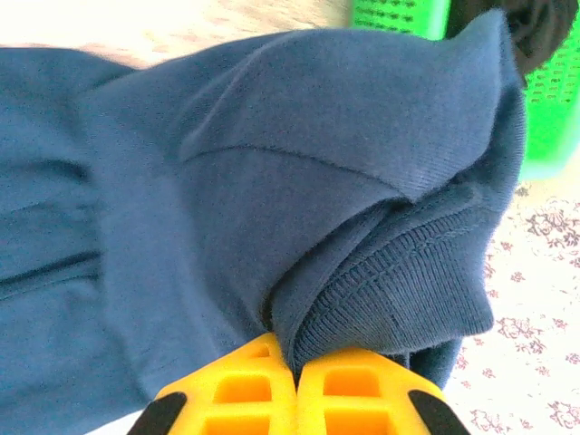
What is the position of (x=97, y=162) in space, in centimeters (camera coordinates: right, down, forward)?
(-9.3, -2.6, 16.9)

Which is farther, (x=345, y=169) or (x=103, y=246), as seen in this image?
(x=103, y=246)

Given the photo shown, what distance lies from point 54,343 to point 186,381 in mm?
159

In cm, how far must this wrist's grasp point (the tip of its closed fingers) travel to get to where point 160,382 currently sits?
13.9

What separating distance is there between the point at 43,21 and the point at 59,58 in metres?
0.018

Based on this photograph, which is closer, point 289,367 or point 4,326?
point 289,367

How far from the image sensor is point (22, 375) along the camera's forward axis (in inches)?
7.06

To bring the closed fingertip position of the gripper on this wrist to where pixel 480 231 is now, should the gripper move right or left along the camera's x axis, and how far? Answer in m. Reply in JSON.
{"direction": "right", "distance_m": 0.038}

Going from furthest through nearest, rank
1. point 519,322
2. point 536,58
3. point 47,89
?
1. point 519,322
2. point 536,58
3. point 47,89

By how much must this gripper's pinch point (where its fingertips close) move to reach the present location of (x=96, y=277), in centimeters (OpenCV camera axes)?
(-10.5, -0.3, 9.4)

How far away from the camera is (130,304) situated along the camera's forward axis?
187 millimetres

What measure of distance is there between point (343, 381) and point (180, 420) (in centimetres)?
3.3

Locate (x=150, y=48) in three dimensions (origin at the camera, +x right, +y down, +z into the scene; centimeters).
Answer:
(-7.6, -9.1, 18.9)

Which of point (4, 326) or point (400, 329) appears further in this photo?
point (4, 326)

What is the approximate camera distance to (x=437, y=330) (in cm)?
7.3

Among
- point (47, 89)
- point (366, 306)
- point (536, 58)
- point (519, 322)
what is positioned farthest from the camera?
point (519, 322)

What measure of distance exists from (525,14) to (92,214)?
272 mm

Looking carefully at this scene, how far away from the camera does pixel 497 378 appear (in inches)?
15.19

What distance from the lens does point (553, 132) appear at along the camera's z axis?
32.6cm

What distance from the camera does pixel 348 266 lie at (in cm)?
7.3

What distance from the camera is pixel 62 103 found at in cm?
16.5

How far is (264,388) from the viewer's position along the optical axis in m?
0.071

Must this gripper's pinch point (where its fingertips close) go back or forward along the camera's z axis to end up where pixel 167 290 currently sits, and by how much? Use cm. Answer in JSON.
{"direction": "forward", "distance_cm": 8.4}

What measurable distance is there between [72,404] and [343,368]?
191 millimetres

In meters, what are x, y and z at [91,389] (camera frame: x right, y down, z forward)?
(-0.112, 0.096, 0.196)

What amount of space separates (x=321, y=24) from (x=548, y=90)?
9.37 inches

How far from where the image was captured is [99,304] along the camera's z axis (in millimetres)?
189
